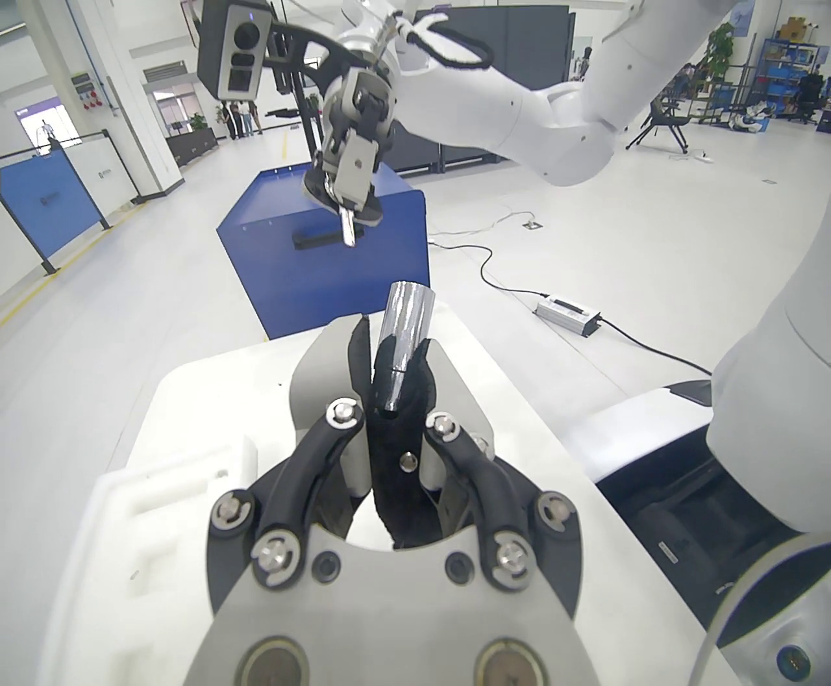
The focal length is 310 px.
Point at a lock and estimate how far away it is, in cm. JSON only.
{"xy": [403, 326], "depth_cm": 12.1}
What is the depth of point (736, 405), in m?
0.32
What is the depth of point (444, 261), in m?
2.19
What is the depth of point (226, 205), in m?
3.96
